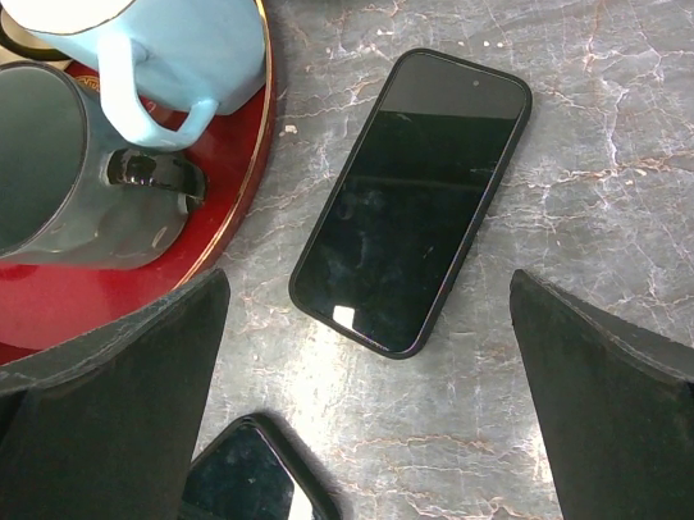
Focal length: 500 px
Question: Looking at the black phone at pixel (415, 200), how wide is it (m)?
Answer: Something like 0.076 m.

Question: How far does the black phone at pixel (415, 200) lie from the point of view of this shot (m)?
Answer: Approximately 0.248 m.

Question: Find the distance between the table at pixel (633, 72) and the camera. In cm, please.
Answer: About 24.5 cm from the camera.

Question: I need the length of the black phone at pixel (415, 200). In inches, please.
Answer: 5.9 in end to end.

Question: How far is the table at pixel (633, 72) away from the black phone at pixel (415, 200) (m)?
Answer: That's roughly 0.125 m.

